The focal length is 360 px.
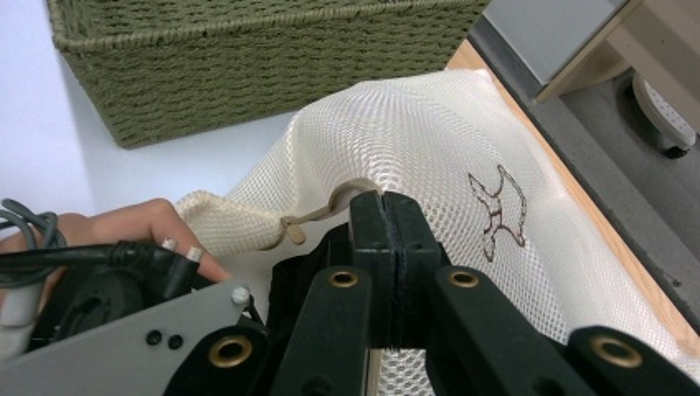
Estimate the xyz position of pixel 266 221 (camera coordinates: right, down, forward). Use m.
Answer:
(-0.051, 0.015, 0.221)

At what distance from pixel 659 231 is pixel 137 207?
5.426 feet

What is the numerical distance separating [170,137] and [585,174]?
4.749 ft

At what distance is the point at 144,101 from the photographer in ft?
0.927

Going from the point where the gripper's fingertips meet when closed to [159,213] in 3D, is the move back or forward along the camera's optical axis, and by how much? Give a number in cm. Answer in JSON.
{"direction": "forward", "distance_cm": 6.0}

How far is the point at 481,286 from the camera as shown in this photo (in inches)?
2.77

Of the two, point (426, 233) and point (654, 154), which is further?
point (654, 154)

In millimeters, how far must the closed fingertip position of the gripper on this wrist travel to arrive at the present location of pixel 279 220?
121

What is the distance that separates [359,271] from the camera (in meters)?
0.074

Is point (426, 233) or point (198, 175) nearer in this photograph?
point (426, 233)

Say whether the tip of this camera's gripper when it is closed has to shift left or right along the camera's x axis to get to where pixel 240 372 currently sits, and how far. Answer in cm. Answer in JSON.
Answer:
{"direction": "left", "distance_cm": 2.5}

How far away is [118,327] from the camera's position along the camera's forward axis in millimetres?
102

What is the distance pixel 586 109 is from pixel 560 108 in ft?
0.458

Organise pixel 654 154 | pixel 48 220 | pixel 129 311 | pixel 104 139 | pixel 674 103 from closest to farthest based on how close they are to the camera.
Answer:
pixel 129 311 → pixel 48 220 → pixel 104 139 → pixel 674 103 → pixel 654 154

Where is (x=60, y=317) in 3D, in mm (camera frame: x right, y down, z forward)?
(-107, 45, 132)

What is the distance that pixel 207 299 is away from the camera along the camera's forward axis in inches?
4.63

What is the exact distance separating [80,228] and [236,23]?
18.1 cm

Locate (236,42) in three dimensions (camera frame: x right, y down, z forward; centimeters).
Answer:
(-8.7, -12.1, 27.7)

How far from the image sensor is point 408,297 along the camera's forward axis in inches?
3.26

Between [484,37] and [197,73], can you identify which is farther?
[484,37]

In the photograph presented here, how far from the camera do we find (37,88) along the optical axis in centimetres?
32.7

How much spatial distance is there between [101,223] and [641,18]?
1513mm

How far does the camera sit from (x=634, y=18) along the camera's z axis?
1.129 metres

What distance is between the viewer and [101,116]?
27.9 centimetres

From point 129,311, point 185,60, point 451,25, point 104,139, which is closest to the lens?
point 129,311

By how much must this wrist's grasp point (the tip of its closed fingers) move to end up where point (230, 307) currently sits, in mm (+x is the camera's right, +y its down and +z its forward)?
(-49, 31, 9)

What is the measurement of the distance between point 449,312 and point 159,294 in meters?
0.108
